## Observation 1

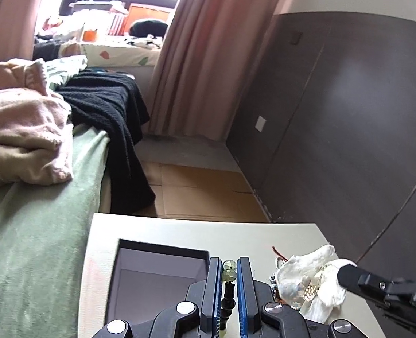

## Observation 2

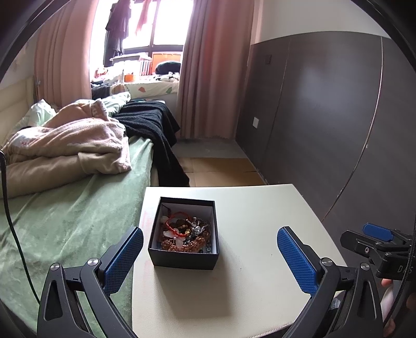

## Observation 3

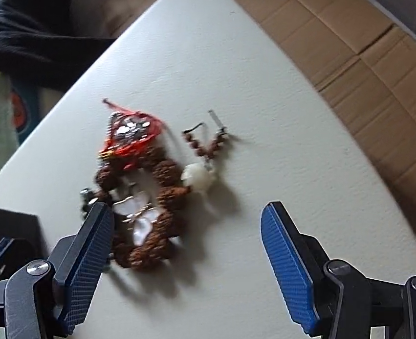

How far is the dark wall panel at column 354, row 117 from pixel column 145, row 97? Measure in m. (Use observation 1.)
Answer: 1.231
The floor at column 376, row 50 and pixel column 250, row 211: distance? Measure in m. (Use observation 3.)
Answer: 0.571
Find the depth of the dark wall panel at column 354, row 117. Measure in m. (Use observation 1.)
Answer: 0.713
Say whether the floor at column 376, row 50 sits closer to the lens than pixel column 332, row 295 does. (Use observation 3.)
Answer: Nope
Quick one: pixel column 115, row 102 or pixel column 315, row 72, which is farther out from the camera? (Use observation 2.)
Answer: pixel column 115, row 102
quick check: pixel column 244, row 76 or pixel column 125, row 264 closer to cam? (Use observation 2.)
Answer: pixel column 125, row 264
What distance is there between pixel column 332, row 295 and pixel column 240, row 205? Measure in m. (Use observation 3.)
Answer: 0.107
